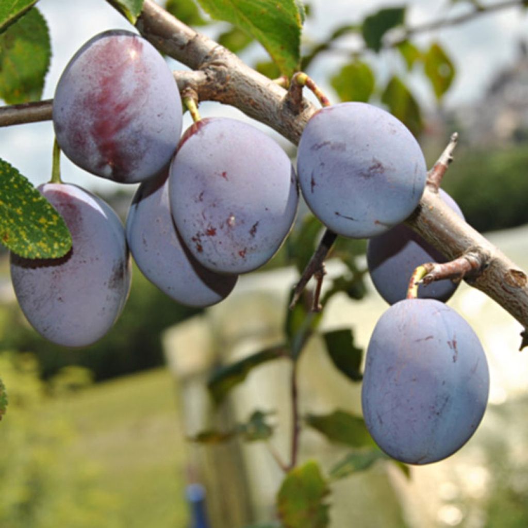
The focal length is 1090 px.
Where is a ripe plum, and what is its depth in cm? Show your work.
Position in the image: (423, 381)
Edge pixels: (420, 463), (426, 299)
Span in the image = sqrt((426 - 420)^2 + (463 - 299)^2) = 164 px
Physical span ≈ 4.3 cm
Depth = focal length * physical span / span in the image = 1090 * 4.3 / 164 = 28.6 cm
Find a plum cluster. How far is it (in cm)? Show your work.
Position in the image: (243, 230)
Edge pixels: (55, 127), (483, 356)
Span in the image = sqrt((483 - 55)^2 + (356 - 127)^2) = 485 px
Physical span ≈ 13.1 cm
Depth = focal length * physical span / span in the image = 1090 * 13.1 / 485 = 29.4 cm
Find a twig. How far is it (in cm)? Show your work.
Position in the image: (442, 165)
Edge pixels: (431, 190), (457, 132)
Span in the image = sqrt((457 - 431)^2 + (190 - 132)^2) = 64 px
Physical span ≈ 1.8 cm
Depth = focal length * physical span / span in the image = 1090 * 1.8 / 64 = 30.7 cm
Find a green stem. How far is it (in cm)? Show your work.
Position in the image: (56, 163)
Edge pixels: (56, 137), (56, 182)
Span in the image = 182 - 137 = 45 px
Physical span ≈ 1.4 cm
Depth = focal length * physical span / span in the image = 1090 * 1.4 / 45 = 33.9 cm
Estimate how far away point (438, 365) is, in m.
0.284
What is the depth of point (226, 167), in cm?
29.5
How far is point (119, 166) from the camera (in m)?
0.296
